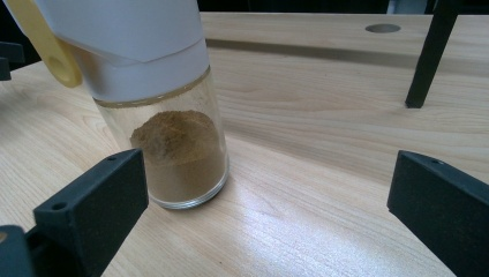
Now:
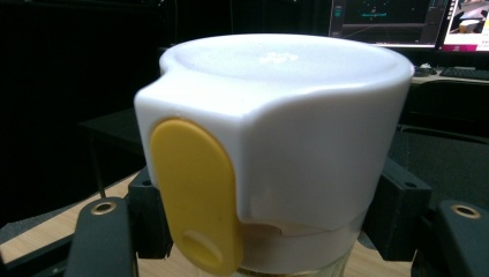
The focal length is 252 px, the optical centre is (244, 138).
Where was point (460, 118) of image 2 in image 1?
out of view
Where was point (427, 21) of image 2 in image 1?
out of view
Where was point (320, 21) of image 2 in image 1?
out of view
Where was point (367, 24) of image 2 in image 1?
out of view
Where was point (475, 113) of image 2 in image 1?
out of view
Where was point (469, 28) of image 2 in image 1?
out of view
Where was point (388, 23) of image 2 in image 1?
out of view
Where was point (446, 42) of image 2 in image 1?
out of view
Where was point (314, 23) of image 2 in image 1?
out of view
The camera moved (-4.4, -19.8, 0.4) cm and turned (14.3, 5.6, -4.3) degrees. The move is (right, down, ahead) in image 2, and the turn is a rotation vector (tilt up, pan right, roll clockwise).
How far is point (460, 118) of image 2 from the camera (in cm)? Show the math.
Match in image 1: out of view, so can't triangulate
Estimated depth ≈ 116.5 cm
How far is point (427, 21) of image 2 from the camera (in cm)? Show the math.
Match in image 1: out of view, so can't triangulate
Estimated depth ≈ 166.6 cm
